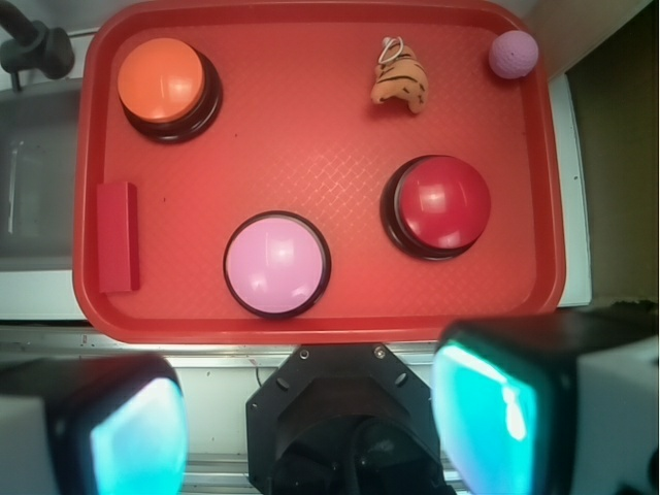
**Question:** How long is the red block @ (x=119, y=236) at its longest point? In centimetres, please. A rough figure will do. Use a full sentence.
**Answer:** At full length, the red block @ (x=119, y=236) measures close to 9 cm.

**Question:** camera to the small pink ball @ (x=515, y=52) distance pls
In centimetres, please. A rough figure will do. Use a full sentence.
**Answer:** Along the camera's viewing axis, the small pink ball @ (x=515, y=52) is 27 cm out.

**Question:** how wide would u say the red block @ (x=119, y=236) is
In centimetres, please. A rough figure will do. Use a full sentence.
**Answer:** A gripper closing on the red block @ (x=119, y=236) needs an opening of about 3 cm.

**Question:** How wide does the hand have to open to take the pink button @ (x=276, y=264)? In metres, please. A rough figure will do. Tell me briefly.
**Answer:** The pink button @ (x=276, y=264) measures 0.08 m across.

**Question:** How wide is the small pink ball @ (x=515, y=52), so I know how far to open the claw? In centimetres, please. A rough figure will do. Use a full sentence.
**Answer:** The span of the small pink ball @ (x=515, y=52) from edge to edge is 4 cm.

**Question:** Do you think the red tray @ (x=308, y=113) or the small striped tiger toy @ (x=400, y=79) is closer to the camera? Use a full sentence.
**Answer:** When the red tray @ (x=308, y=113) and the small striped tiger toy @ (x=400, y=79) are compared by distance to the camera, the closer is the small striped tiger toy.

